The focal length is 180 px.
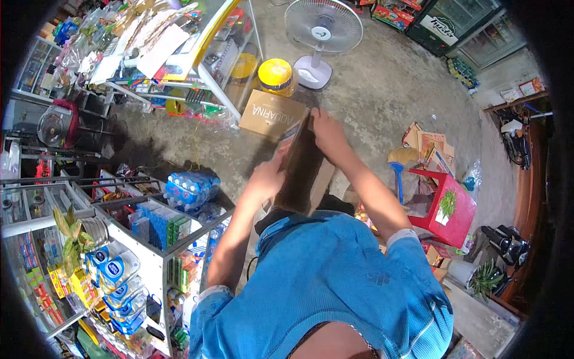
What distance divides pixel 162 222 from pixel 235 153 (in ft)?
2.640

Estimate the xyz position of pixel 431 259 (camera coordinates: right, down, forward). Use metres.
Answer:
(1.339, 0.703, 1.112)

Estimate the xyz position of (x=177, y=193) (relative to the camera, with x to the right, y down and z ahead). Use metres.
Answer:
(-0.631, 0.079, 0.997)

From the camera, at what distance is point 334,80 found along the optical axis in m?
1.357

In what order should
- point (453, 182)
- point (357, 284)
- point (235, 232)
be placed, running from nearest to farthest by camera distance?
point (357, 284) < point (235, 232) < point (453, 182)

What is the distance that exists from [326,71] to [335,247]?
1.426 metres

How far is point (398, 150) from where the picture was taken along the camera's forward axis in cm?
133.2

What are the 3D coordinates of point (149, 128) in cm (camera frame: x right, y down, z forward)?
(-129.0, -51.1, 142.0)

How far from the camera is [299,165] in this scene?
2.411ft

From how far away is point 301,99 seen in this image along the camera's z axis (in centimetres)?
142.4

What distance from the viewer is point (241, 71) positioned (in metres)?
0.880

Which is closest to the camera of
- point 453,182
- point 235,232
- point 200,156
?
point 235,232

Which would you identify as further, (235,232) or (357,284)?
(235,232)

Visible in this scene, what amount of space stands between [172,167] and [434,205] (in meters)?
2.076

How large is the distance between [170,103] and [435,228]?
7.143 feet

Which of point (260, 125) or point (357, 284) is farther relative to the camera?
point (260, 125)

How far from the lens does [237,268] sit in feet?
1.193

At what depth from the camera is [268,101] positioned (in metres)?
1.104

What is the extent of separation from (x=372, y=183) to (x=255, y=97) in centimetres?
99.0

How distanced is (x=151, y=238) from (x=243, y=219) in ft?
2.564

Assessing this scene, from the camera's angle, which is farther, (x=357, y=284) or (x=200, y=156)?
(x=200, y=156)

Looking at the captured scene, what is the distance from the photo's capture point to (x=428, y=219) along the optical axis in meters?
0.956

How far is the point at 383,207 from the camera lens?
1.120ft
